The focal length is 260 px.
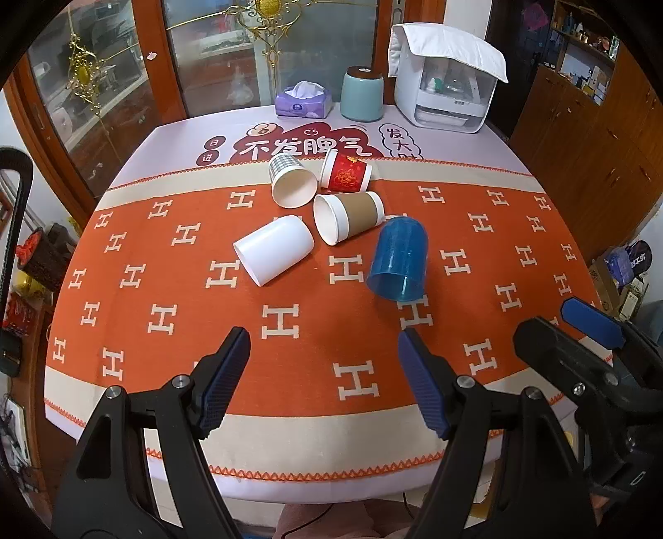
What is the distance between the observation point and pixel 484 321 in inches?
12.15

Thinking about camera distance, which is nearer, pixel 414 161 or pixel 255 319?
pixel 255 319

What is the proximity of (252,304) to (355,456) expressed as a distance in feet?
0.76

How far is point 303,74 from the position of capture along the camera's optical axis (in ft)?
2.06

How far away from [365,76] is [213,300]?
0.59m

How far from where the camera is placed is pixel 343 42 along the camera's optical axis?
54.4cm

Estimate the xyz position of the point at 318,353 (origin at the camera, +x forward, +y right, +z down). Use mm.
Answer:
(290, -8, 110)

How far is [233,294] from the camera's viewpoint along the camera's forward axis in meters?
0.33

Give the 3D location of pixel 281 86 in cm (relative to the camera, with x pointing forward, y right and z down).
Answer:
(65.3, -13.8, -54.8)

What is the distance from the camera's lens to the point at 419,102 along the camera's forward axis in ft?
1.71

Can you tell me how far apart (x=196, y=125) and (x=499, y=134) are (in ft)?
9.38

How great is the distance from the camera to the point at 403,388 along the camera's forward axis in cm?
26.6

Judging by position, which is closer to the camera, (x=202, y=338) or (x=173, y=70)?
(x=202, y=338)

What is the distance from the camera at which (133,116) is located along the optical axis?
4.126 feet

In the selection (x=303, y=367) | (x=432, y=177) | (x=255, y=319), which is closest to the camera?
(x=303, y=367)

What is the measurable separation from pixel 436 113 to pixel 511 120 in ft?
7.29

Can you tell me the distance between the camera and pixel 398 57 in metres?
0.53

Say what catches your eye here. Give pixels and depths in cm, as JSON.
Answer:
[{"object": "blue cup", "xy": [397, 258], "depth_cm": 29.5}]
